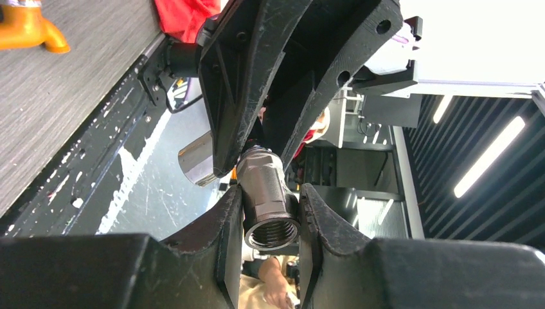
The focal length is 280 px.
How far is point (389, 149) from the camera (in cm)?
487.6
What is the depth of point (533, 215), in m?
2.21
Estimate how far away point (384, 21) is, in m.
0.15
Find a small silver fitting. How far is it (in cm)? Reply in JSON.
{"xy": [271, 225], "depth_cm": 12.8}
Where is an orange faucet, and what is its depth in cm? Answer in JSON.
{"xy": [27, 30], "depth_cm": 24.2}
